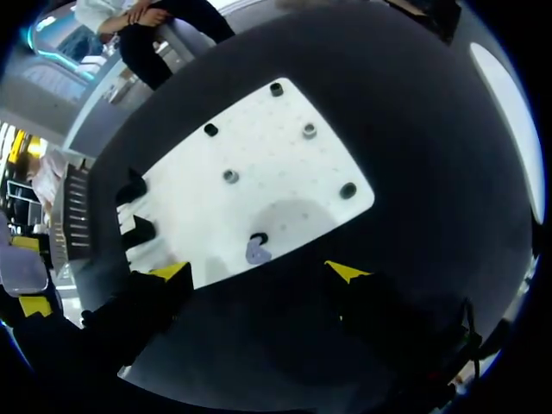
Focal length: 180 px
Of pixel <404, 94> and pixel <216, 101>, the more remote from the camera is pixel <216, 101>.
The camera's distance to pixel <213, 201> comes out to seven inches.
Looking through the camera, pixel <382, 134> is about five inches away.
The estimated depth of pixel <329, 80> from the camera is six inches.
Looking through the camera, pixel <219, 276> is about six inches away.
